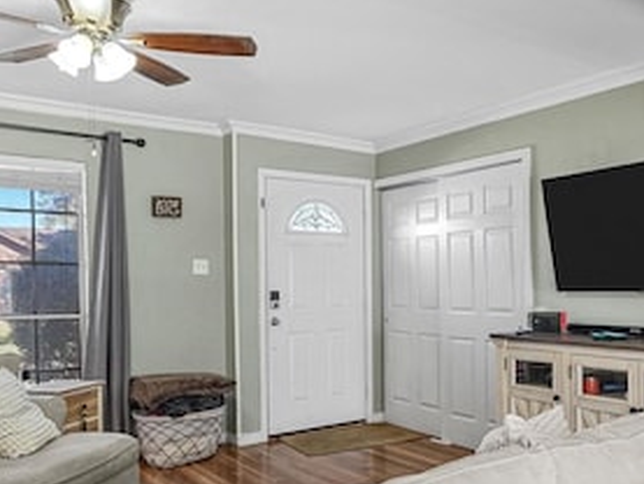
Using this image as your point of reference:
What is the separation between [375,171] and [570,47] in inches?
104

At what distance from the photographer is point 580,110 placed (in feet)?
13.0

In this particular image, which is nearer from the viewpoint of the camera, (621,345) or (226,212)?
(621,345)

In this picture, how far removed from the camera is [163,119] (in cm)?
522

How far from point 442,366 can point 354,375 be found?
3.09ft

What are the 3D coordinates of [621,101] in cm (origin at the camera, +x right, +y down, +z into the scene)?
(172, -81, 371)

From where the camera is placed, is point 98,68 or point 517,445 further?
point 98,68

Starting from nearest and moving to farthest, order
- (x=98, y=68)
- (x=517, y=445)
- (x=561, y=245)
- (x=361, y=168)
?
(x=517, y=445) < (x=98, y=68) < (x=561, y=245) < (x=361, y=168)

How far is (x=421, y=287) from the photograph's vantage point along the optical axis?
528 centimetres

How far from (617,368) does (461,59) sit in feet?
5.97

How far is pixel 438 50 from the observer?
3.53m

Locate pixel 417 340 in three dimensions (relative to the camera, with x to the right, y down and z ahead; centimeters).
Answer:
(77, 79, 532)

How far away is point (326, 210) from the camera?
5.65 meters

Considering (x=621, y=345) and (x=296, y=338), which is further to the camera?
(x=296, y=338)

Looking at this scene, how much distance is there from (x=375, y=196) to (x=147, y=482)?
9.30 feet

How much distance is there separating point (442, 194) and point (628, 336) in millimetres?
1972

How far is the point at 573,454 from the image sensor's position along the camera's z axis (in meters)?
1.38

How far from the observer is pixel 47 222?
496cm

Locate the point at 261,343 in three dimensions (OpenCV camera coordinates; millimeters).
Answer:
(-421, 776, 5300)

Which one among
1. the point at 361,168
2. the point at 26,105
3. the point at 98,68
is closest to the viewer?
the point at 98,68

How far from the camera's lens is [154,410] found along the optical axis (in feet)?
15.3

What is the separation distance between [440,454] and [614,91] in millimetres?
2640

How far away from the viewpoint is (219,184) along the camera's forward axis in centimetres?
542
